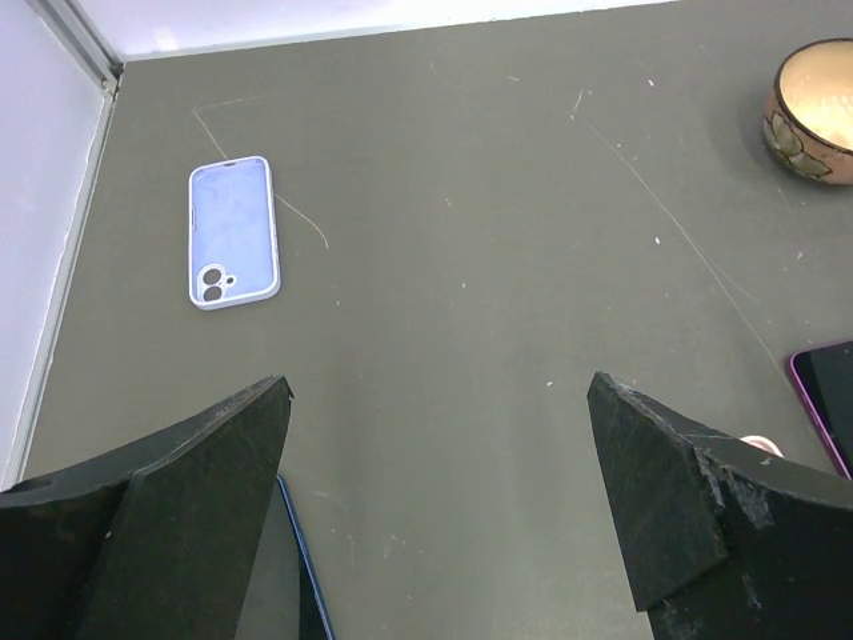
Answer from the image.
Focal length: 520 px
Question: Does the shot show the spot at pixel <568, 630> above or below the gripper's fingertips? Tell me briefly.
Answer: In the shot, the spot at pixel <568, 630> is below the gripper's fingertips.

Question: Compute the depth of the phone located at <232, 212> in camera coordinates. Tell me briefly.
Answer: 47.8 cm from the camera.

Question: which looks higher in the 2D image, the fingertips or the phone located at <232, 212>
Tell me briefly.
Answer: In the 2D image, the phone located at <232, 212> appears higher than the fingertips.

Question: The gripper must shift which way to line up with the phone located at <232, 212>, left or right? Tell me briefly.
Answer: Pretty sure it's left.

